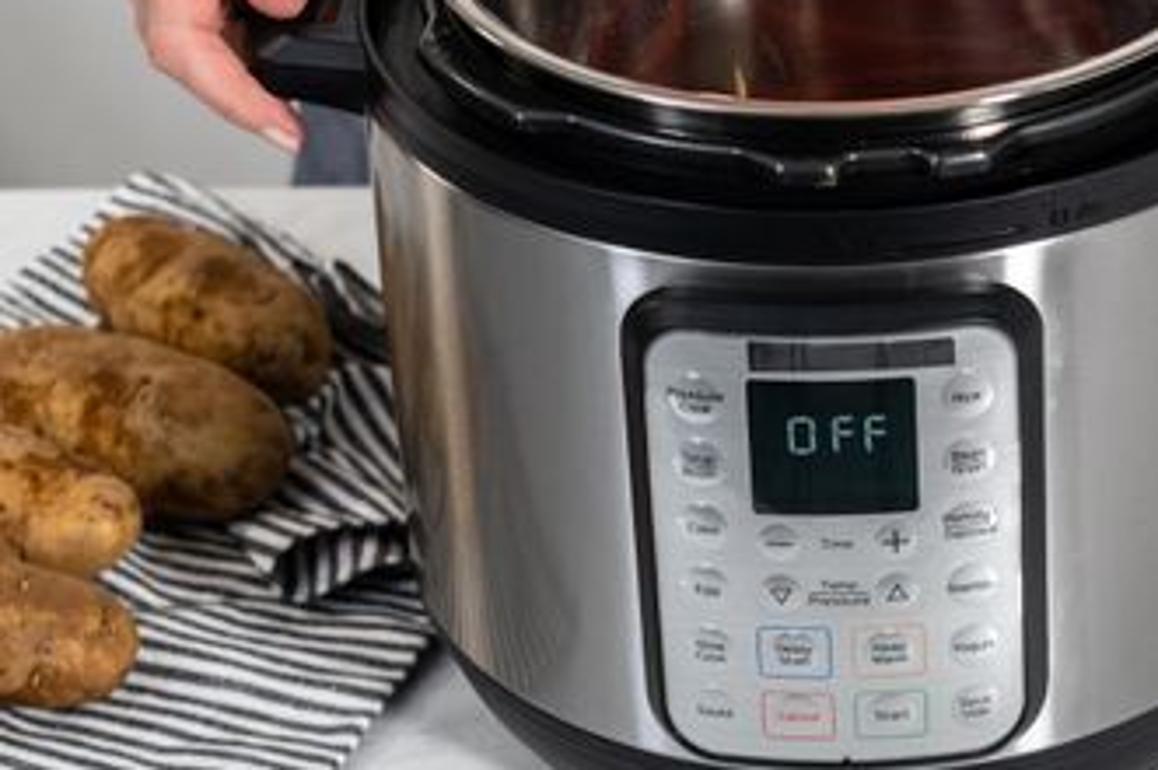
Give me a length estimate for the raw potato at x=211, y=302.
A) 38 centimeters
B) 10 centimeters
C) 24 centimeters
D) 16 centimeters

B

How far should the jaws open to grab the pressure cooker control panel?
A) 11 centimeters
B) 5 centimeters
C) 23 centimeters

A

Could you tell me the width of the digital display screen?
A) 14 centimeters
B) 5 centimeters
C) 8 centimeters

B

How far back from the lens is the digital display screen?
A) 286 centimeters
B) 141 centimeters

B

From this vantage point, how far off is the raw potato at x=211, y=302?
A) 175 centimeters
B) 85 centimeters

A

